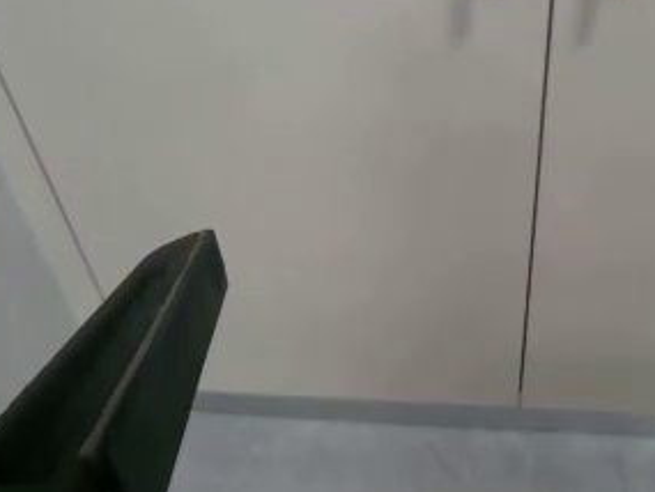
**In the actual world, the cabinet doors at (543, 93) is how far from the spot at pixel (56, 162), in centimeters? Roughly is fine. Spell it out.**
Thirty-eight centimetres.

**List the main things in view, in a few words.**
Pale cabinet doors, blurry handles, grey strip and floor, dark gripper finger

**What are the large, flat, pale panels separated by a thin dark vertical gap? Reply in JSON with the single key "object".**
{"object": "cabinet doors"}

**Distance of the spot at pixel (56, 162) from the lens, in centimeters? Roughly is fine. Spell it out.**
Sixty-two centimetres.

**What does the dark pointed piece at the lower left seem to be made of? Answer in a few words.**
Dark plastic or rubber, perhaps

